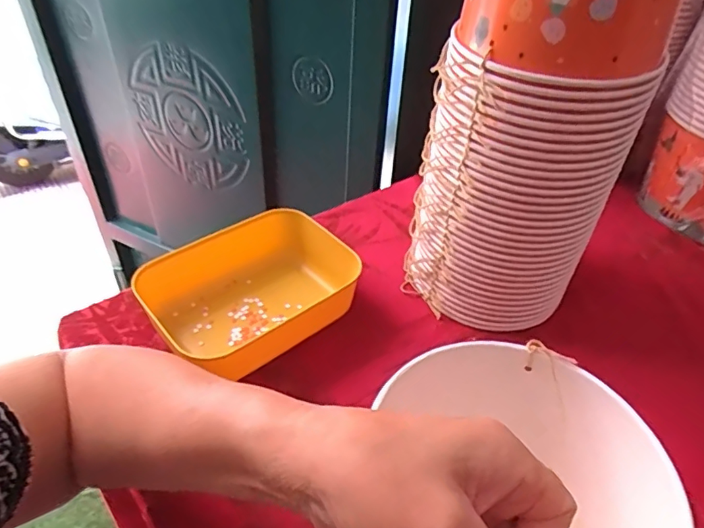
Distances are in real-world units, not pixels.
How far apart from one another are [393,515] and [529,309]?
37.7 cm

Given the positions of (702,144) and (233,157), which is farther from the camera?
(233,157)

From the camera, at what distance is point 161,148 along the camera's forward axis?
99.9cm

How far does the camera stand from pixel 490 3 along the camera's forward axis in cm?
35.7

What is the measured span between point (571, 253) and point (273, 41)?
1.714ft

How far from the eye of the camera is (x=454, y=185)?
43.7cm

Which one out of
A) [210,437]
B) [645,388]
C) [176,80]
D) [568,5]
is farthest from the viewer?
[176,80]

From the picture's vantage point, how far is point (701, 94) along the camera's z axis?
55.9cm

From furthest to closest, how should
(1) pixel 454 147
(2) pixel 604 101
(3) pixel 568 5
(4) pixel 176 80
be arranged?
1. (4) pixel 176 80
2. (1) pixel 454 147
3. (2) pixel 604 101
4. (3) pixel 568 5

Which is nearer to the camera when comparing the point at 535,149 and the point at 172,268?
the point at 535,149

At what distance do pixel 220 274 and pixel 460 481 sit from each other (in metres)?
0.39

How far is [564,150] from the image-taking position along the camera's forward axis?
1.345 feet

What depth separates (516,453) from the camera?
199 millimetres

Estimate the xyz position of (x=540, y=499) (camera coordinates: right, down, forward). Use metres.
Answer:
(0.075, 0.094, 0.201)

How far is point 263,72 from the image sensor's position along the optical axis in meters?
0.78

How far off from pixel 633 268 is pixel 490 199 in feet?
0.87

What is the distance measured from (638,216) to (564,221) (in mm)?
279

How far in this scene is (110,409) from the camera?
28.4 cm

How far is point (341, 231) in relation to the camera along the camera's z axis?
2.080 ft

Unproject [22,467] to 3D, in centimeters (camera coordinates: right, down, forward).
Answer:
(-16.9, 10.4, 25.8)

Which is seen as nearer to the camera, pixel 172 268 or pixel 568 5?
pixel 568 5

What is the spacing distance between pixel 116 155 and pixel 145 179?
79mm

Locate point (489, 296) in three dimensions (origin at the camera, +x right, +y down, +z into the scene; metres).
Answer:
(0.136, 0.032, 0.497)
